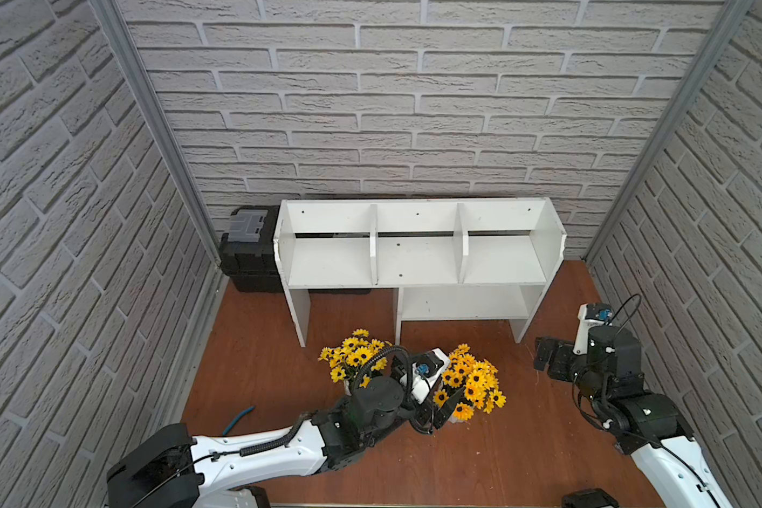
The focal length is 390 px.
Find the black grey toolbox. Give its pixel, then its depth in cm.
(247, 252), 102.6 cm
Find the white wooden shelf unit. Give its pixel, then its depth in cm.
(447, 257), 89.4 cm
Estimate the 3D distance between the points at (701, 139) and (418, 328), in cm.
76.1
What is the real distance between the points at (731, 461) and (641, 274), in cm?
46.5
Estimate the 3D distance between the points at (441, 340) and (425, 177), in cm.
44.6
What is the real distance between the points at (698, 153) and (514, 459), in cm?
77.4
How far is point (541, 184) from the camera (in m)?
1.080
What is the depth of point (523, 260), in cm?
88.5
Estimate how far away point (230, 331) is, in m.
1.068
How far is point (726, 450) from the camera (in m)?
0.773
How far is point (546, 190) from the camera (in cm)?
109.2
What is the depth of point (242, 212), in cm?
110.1
